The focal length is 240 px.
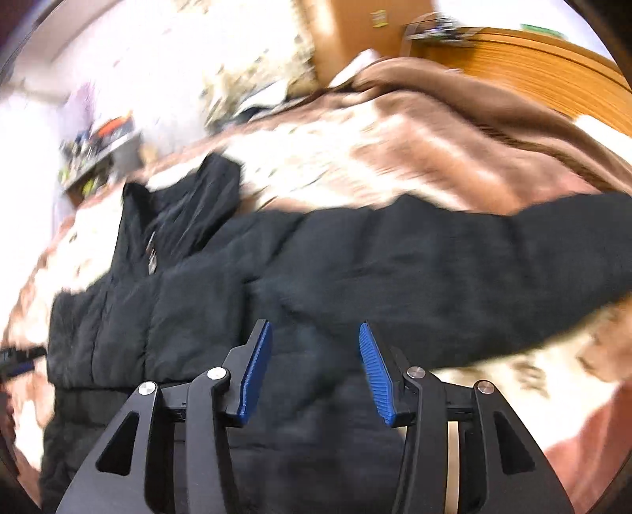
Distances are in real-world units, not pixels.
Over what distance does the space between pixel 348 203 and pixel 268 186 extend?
0.599 feet

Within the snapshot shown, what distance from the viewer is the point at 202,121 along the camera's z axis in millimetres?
1410

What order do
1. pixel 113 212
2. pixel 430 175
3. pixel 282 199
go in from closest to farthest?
pixel 430 175, pixel 282 199, pixel 113 212

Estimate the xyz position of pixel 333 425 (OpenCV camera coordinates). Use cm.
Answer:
(1.3, 10.7, 14.0)

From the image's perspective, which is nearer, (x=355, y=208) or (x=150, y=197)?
(x=355, y=208)

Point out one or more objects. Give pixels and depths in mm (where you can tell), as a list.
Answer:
- blanket (415, 131): 363 mm
- jacket (316, 276): 219 mm
- wooden headboard (533, 75)

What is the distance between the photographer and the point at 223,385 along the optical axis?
2.78 inches

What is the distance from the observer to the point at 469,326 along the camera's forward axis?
0.17 metres

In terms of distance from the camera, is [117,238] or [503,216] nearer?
[503,216]

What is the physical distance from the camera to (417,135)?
35.5 cm

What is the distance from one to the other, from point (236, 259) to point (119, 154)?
1757 mm

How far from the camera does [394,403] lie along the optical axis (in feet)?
0.22

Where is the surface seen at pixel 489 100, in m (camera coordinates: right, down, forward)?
(0.336, -0.318, 0.291)

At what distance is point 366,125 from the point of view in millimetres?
540

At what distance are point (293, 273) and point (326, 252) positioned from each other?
0.04 metres

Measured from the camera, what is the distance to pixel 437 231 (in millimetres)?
204

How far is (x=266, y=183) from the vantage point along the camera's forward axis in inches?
17.53

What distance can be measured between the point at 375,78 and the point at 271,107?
105.3 cm
